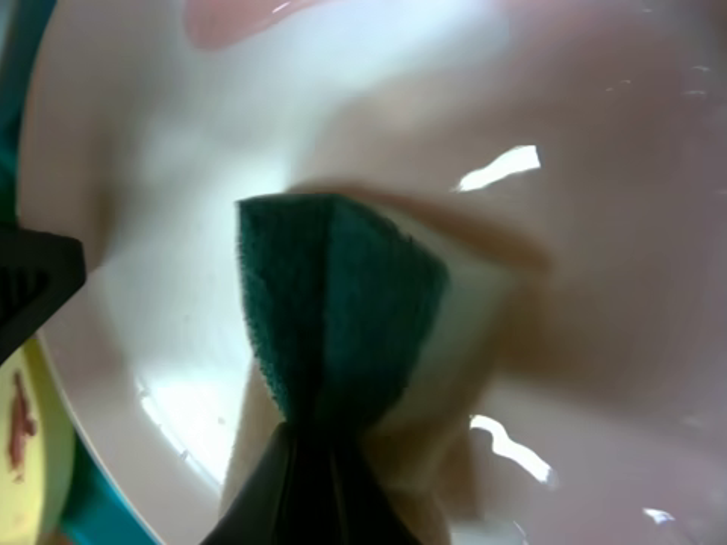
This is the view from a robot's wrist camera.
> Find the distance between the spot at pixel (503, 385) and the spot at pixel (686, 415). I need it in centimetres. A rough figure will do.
3 centimetres
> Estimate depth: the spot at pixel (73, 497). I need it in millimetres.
189 millimetres
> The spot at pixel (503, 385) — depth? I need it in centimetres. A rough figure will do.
10 centimetres
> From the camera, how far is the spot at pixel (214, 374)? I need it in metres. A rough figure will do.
0.14 metres
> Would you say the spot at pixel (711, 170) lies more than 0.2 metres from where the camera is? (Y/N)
N
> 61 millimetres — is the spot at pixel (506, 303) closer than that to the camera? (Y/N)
N
